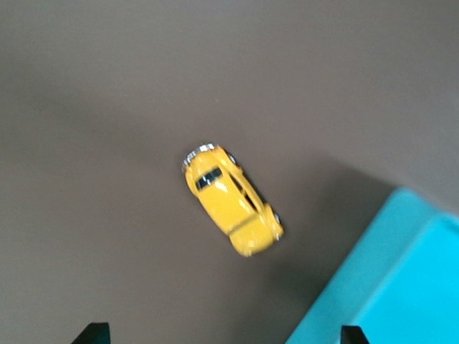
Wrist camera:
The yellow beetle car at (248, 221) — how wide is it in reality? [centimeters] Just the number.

4.6

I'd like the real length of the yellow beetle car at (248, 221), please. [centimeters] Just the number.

10.8

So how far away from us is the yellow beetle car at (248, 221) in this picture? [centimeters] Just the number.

34.2

